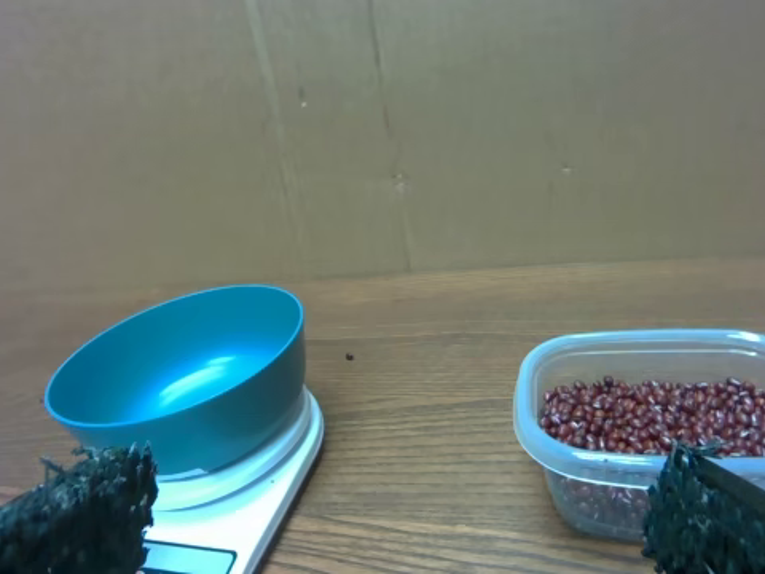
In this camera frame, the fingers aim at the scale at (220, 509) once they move down.
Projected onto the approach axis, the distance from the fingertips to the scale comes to 15 cm.
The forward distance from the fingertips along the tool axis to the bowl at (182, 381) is 27 cm.
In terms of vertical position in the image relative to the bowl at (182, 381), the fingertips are further down.
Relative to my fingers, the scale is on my left.
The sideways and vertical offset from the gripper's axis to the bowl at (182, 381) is 18 cm to the left and 17 cm down.
